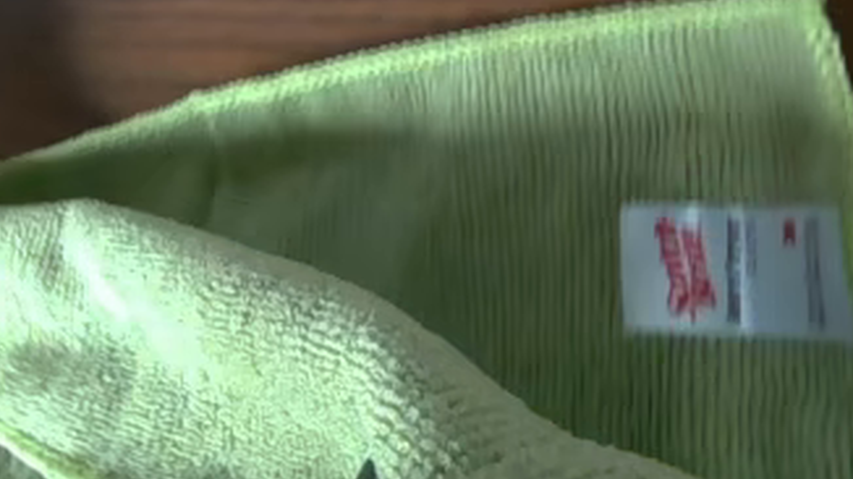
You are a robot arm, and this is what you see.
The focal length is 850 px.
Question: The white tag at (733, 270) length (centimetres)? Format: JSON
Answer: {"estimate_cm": 3.6}

